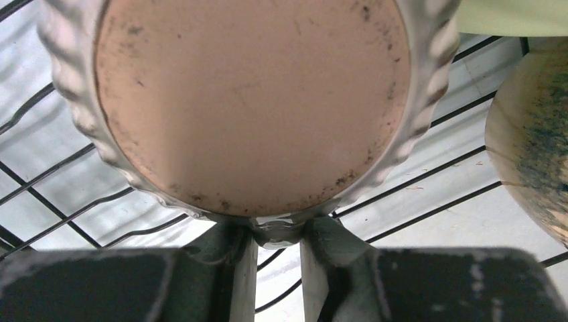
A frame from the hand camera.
* **additional distance the point at (526, 233) beyond the point at (287, 171):** 5.4 in
* **the point at (104, 168) depth from viewpoint:** 6.8 in
* **sensor-to-point at (94, 70) distance:** 2.4 in
* **nearer to lens (the point at (473, 303) / the point at (273, 119)):** the point at (473, 303)
* **range to the point at (368, 181):** 3.2 in
